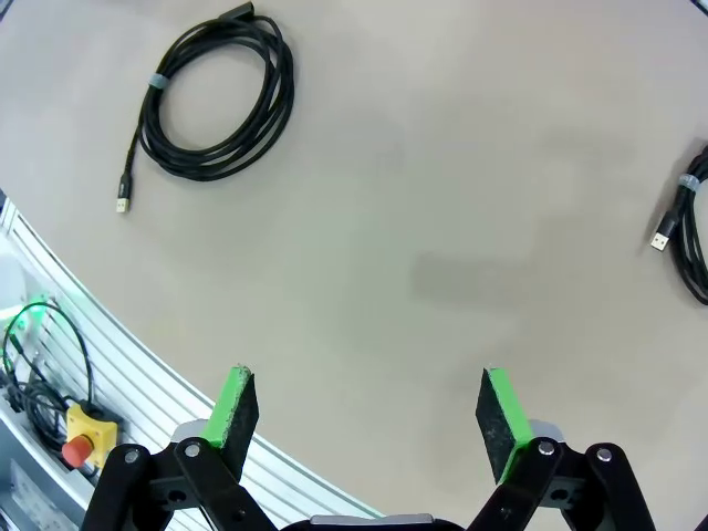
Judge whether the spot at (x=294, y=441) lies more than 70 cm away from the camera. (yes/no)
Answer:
No.
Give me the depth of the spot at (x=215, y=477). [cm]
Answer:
8.7 cm.
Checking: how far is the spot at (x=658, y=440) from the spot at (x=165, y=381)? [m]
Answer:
0.584 m.
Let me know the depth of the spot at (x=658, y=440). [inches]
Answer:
10.4 in.
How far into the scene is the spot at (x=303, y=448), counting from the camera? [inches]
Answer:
12.3 in.
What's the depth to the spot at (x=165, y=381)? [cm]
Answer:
49.4 cm.
